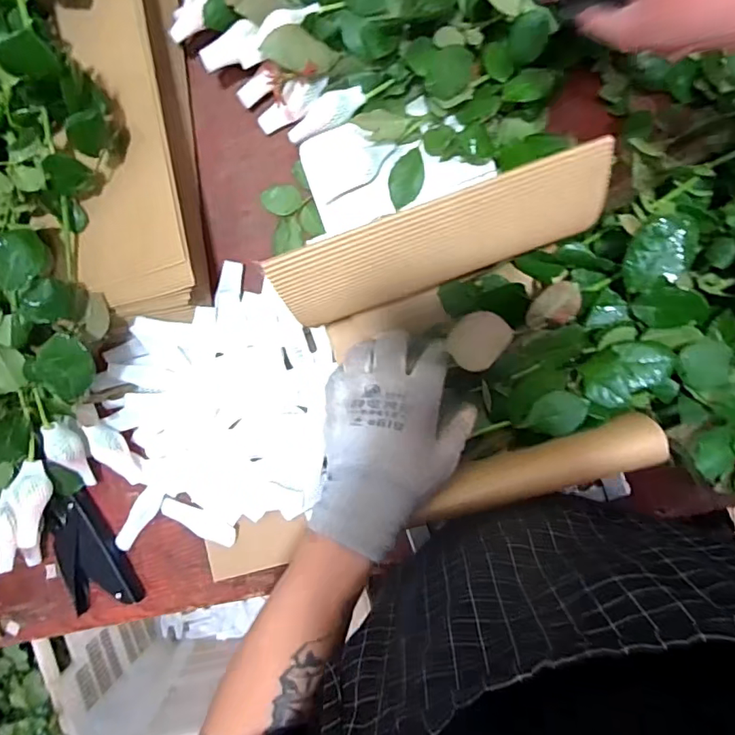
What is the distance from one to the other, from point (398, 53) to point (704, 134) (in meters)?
0.296

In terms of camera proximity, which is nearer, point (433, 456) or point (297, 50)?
point (433, 456)

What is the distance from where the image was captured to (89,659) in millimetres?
1243

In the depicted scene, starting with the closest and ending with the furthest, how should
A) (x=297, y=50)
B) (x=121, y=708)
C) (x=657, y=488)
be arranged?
(x=297, y=50)
(x=657, y=488)
(x=121, y=708)

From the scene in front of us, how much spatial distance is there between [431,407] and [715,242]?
0.247m

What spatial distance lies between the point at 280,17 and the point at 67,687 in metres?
1.375

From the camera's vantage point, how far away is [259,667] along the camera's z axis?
35.3 cm

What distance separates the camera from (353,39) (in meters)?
0.476

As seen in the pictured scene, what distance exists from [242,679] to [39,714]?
1.170m

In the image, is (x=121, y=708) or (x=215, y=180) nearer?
(x=215, y=180)

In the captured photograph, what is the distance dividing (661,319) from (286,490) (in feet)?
1.236

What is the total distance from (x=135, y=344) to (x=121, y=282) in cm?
8.4

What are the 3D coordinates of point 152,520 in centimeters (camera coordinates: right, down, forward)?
(-23.7, 16.8, 57.8)

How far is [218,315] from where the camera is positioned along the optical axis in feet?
1.692

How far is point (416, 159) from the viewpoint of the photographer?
1.642ft

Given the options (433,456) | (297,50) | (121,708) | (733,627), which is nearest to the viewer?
(733,627)

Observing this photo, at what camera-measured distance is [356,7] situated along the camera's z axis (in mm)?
473

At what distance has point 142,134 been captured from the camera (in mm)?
457

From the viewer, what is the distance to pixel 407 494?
13.41 inches

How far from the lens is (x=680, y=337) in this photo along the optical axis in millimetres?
394

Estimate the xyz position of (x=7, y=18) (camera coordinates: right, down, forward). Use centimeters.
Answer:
(-28.9, -28.0, 42.0)

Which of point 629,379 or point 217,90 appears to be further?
point 217,90

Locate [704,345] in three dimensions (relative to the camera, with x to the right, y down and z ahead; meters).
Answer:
(0.249, -0.016, 0.387)
